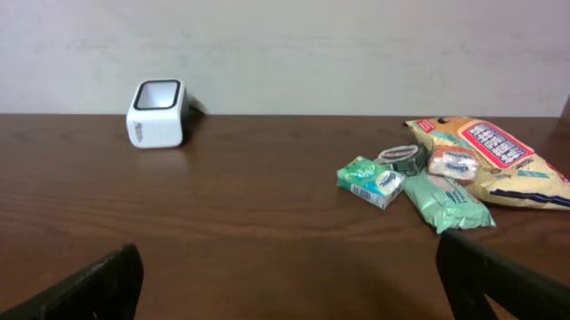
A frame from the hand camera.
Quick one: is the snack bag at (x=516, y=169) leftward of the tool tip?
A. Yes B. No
B.
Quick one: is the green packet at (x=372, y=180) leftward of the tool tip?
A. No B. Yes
A.
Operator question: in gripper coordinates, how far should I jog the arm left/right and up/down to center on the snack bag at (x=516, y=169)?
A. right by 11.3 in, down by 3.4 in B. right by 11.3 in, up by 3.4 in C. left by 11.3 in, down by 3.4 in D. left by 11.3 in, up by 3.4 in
A.
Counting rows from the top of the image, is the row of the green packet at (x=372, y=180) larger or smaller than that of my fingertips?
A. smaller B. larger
A.
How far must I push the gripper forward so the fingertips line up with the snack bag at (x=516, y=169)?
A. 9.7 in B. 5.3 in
A.
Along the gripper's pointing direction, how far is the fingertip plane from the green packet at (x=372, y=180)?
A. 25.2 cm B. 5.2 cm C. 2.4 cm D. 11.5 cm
A.
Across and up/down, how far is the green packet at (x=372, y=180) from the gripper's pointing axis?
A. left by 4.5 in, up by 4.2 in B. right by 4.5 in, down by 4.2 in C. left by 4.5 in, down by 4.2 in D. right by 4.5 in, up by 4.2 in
B.
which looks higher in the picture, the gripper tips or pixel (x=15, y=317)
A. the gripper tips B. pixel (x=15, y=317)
A.
